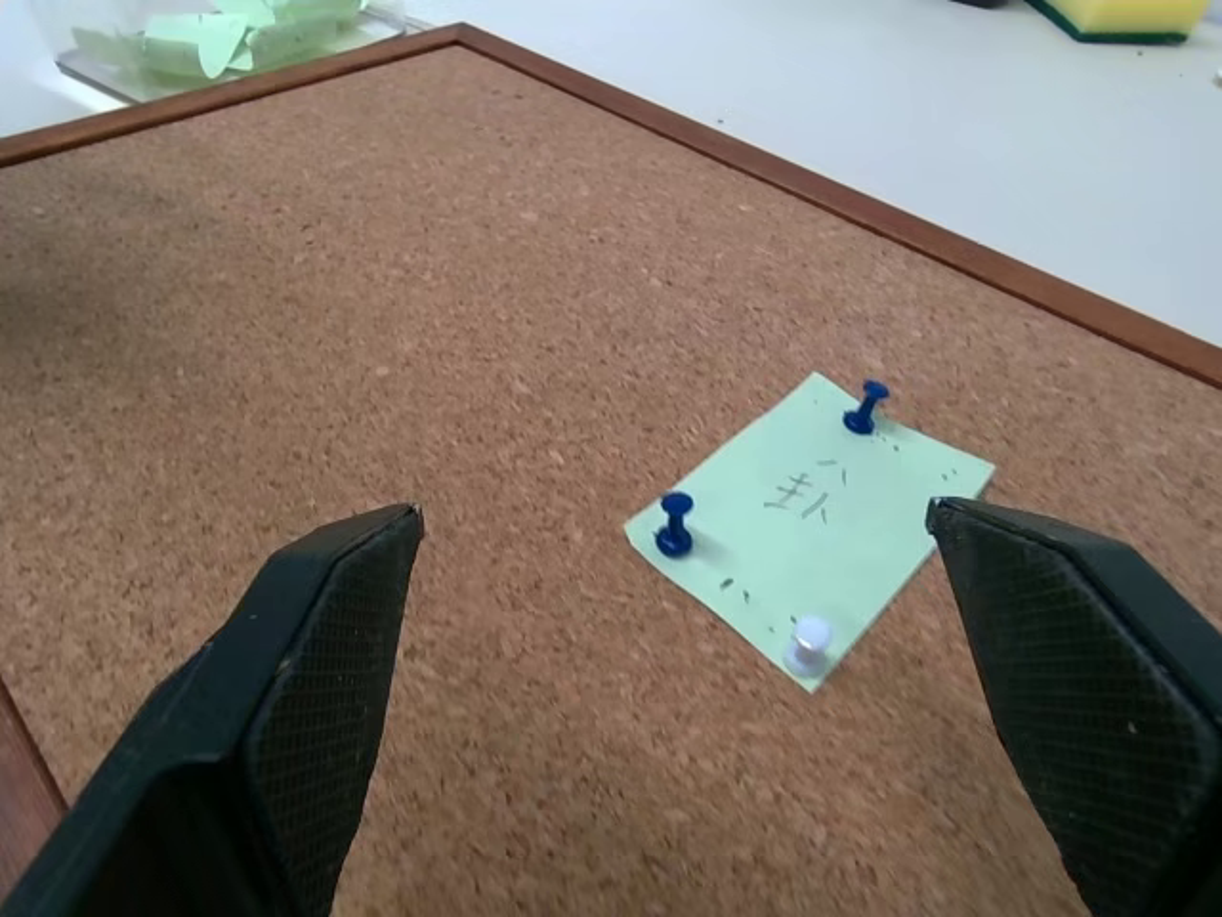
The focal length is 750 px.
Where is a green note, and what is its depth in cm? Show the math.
Pixel: (812, 503)
Edges: (730, 440), (906, 584)
Span in the image = sqrt((906 - 730)^2 + (584 - 440)^2) = 227 px
Physical span ≈ 5.1 cm
Depth = focal length * physical span / span in the image = 750 * 5.1 / 227 = 16.9 cm
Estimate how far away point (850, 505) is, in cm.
16.9
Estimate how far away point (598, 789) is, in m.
0.124
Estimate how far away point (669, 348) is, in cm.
20.4
